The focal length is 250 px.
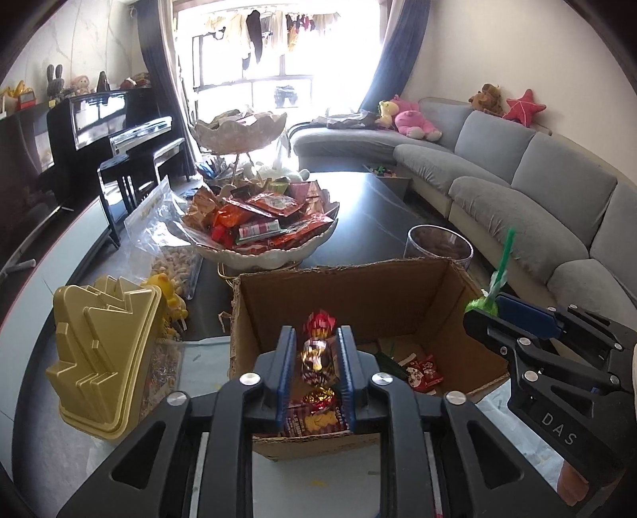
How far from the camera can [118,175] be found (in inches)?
52.39

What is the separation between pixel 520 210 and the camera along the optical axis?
2.372 ft

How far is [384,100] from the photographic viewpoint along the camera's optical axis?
205.6cm

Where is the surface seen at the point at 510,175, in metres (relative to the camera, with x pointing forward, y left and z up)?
(1.134, -1.277, 0.626)

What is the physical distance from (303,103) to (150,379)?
4.192 metres

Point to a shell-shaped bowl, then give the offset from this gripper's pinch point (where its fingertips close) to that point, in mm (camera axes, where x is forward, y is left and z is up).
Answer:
[279,255], offset (199, 49, 56)

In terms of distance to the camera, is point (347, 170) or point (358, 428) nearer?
point (358, 428)

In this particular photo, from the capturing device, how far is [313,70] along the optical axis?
2.878 m

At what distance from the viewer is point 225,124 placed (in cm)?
32.5

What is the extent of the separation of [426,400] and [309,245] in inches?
11.50

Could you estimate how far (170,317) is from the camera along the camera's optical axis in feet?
0.950

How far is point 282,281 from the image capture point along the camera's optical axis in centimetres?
22.6

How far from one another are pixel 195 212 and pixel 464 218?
116.5 cm

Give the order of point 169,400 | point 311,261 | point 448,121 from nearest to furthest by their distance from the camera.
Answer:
point 169,400 → point 311,261 → point 448,121

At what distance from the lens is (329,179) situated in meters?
0.847

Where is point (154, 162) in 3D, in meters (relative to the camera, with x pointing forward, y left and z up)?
(1.378, 1.178, 0.795)

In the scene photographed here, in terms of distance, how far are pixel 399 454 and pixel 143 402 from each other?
0.269 metres

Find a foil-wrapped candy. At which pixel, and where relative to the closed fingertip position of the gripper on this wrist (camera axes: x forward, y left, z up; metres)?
(317, 357), offset (-0.018, -0.001, -0.006)

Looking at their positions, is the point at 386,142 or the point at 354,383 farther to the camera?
the point at 386,142
